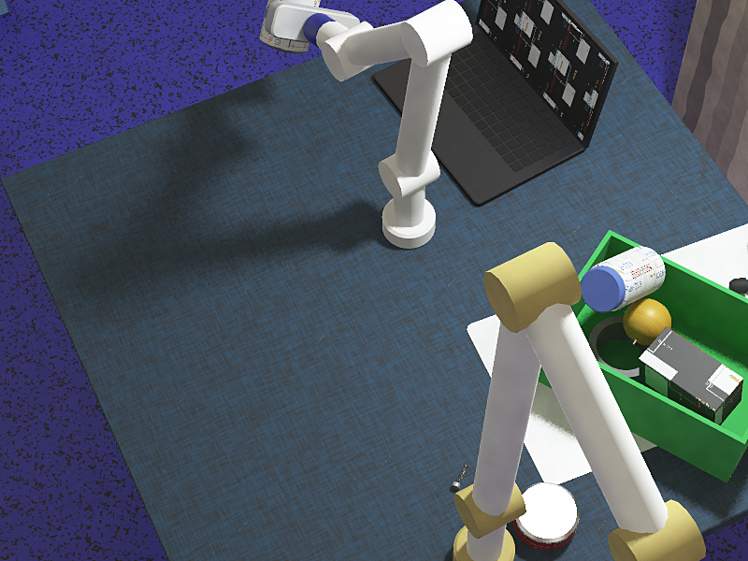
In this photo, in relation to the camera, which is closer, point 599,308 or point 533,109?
point 599,308

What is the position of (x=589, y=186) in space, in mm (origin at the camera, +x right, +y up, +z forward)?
(328, 143, 2241)

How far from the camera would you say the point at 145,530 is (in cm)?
268.7

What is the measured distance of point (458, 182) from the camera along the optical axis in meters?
2.237

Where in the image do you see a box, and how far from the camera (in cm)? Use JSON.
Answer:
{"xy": [690, 377], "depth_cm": 191.9}

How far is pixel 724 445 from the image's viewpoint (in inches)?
75.07

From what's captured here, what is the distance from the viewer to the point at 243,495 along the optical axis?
1979 mm

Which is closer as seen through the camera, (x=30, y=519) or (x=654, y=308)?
(x=654, y=308)

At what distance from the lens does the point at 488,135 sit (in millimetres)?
2280

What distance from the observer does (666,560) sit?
1322 millimetres

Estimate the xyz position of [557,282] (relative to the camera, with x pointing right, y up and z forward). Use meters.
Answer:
(0.162, -0.002, 1.300)

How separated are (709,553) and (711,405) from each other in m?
0.837

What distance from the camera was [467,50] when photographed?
237.2 cm

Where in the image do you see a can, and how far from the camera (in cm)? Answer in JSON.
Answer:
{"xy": [547, 516], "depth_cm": 191.9}

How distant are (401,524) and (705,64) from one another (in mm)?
1316

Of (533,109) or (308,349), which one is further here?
(533,109)

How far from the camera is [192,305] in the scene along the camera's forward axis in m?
2.140

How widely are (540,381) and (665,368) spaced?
0.647 feet

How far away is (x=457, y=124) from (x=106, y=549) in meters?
1.024
